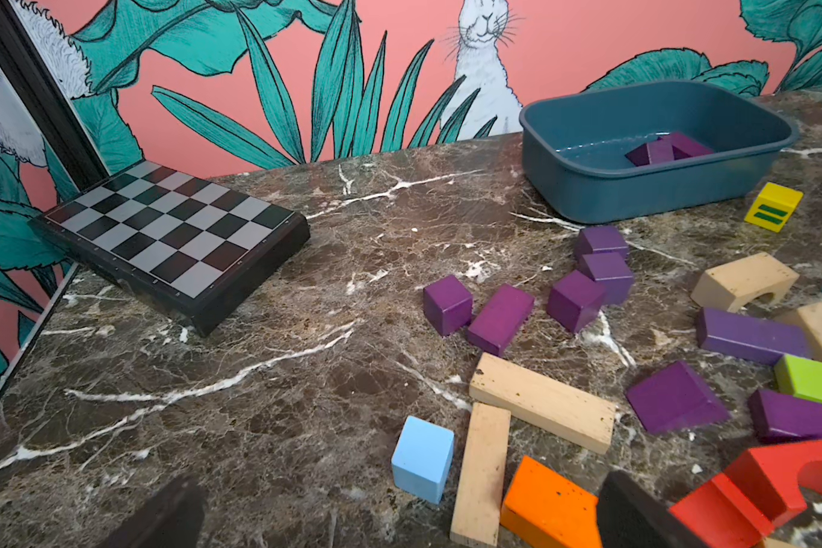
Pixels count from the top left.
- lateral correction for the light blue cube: right
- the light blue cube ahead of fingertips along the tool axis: 9.4 cm
